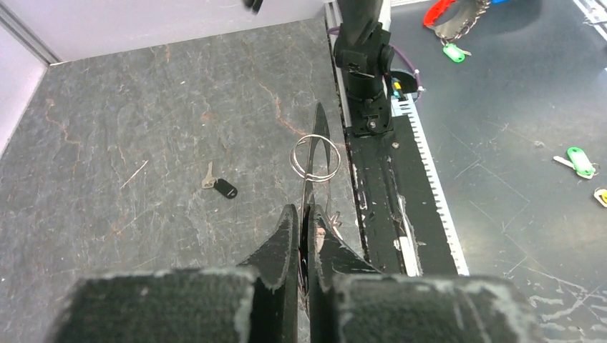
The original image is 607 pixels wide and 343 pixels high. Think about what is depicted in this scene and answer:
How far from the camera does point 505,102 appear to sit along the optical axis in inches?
20.97

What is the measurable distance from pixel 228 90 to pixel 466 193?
19.07 inches

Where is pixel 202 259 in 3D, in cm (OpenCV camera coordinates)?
(-16.1, 13.2, 46.7)

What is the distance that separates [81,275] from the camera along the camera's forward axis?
1.571 ft

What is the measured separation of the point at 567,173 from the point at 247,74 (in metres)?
0.593

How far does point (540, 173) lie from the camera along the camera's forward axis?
46.1 cm

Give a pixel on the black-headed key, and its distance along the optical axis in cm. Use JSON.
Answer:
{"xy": [223, 187], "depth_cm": 52.1}

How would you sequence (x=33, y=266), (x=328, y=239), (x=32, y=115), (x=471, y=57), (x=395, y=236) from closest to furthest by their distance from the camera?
(x=328, y=239)
(x=395, y=236)
(x=33, y=266)
(x=471, y=57)
(x=32, y=115)

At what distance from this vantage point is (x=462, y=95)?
1.816ft

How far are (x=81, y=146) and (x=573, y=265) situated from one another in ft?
2.777

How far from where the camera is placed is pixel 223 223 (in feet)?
1.614

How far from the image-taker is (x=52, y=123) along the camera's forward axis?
662mm

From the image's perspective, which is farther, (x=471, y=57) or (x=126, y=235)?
(x=471, y=57)

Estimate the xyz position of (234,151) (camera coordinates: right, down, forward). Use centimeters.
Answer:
(-13.4, -3.9, 56.0)

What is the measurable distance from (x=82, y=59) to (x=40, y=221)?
1.452 ft

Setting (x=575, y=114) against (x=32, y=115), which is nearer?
(x=575, y=114)

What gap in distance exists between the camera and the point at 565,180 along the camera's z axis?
0.451 meters

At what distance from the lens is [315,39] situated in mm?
687
